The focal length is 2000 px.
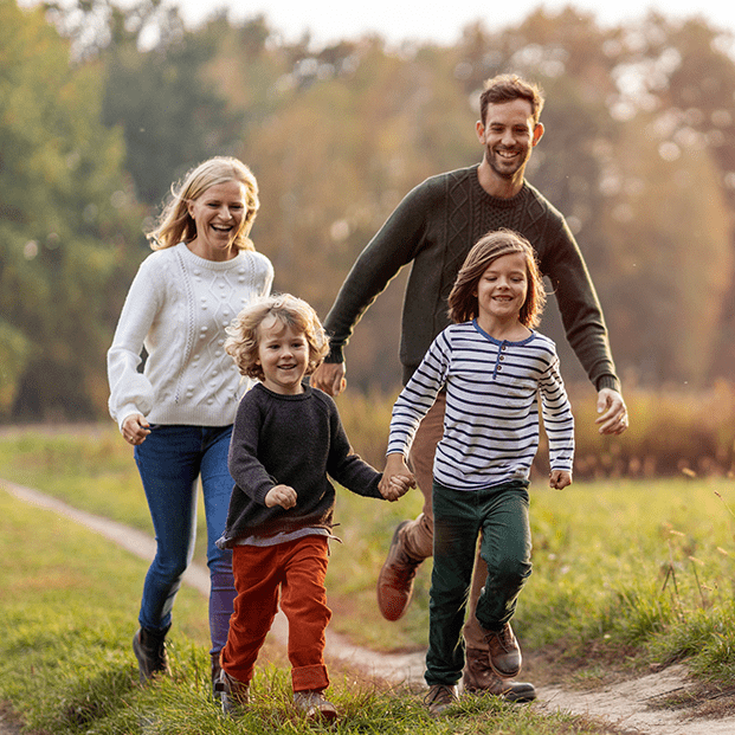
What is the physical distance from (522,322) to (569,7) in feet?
210

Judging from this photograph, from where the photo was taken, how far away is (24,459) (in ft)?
109

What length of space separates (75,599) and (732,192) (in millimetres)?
58875

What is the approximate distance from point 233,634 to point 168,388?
1271 mm

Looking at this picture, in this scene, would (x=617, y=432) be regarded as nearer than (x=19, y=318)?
Yes

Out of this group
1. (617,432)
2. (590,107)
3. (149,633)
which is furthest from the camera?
(590,107)

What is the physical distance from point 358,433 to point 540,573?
1063 cm

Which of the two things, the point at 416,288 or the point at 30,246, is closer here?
the point at 416,288

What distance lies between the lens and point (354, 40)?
2894 inches

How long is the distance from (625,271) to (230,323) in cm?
5678

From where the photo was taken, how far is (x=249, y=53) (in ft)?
243

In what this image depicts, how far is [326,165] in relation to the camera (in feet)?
202

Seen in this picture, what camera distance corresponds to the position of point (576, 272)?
8.09 meters

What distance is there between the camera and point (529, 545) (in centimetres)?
664

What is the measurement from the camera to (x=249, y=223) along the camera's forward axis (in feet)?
26.1

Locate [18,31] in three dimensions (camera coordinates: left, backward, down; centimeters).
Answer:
(910, -5206, -876)

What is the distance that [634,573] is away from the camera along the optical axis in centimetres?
1105

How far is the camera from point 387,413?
75.4ft

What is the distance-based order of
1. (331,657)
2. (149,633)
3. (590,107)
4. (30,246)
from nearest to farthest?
(149,633), (331,657), (30,246), (590,107)

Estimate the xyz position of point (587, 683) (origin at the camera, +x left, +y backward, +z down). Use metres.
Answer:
(-0.94, -8.55, 1.35)

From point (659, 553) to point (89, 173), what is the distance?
46.8m

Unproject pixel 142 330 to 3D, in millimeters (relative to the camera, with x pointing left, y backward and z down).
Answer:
(850, -7551, -139)

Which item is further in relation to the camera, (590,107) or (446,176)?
(590,107)
